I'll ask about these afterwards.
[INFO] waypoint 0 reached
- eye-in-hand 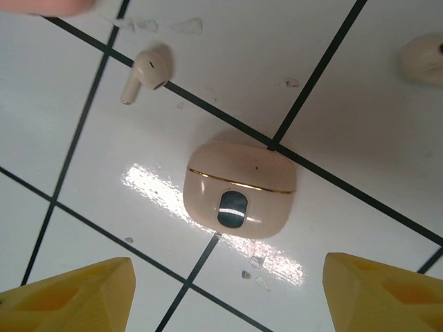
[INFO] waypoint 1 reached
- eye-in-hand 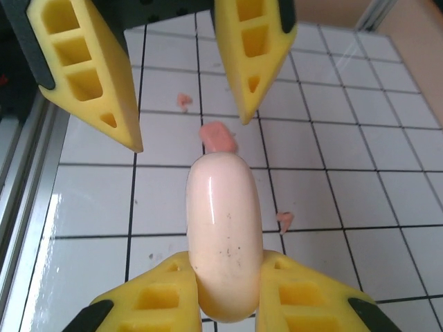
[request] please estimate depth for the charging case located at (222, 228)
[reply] 0.075 m
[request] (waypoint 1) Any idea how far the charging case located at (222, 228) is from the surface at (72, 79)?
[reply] 0.077 m
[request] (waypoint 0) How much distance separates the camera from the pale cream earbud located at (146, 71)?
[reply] 0.130 m
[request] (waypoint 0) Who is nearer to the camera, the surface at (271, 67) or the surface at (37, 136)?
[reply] the surface at (271, 67)
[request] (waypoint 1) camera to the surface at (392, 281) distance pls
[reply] 0.376 m
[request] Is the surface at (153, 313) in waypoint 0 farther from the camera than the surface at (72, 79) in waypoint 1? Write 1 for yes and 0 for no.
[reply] 1
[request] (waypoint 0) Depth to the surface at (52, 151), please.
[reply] 0.164 m
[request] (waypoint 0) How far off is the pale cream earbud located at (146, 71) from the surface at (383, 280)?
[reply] 0.123 m
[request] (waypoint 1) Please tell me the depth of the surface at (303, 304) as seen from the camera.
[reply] 0.069 m
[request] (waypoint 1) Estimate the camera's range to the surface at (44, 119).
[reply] 0.394 m
